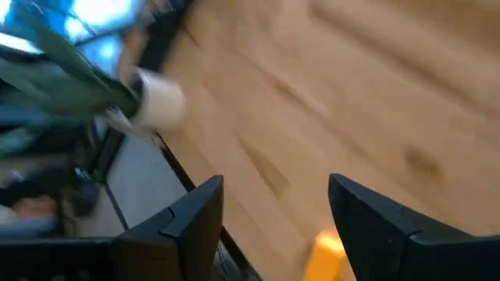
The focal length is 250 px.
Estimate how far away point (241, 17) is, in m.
0.42
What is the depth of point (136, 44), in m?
0.59
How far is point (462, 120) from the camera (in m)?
0.24
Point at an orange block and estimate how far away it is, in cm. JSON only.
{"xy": [326, 258], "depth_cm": 28.1}
